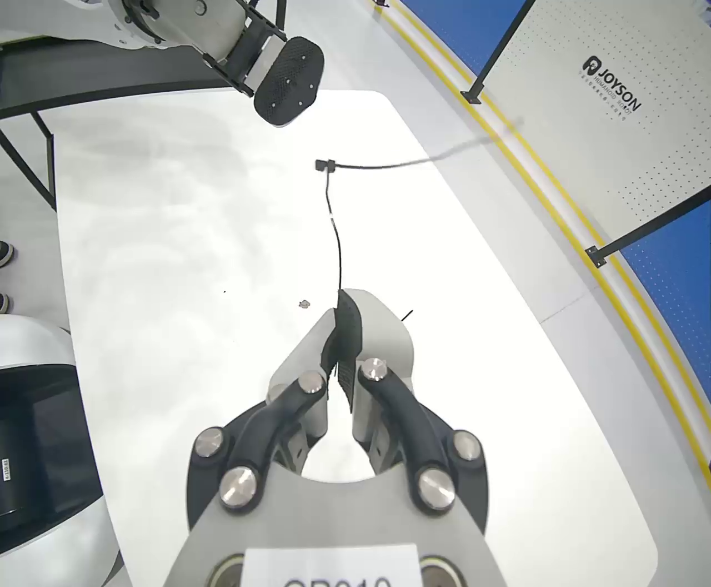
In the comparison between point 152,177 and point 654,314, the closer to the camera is point 152,177.
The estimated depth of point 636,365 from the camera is 1.127 meters.
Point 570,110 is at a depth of 1.142 meters.
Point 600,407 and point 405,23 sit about 2.068 meters from each other.
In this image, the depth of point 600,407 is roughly 0.970 meters.
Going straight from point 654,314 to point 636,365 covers 0.270 meters.
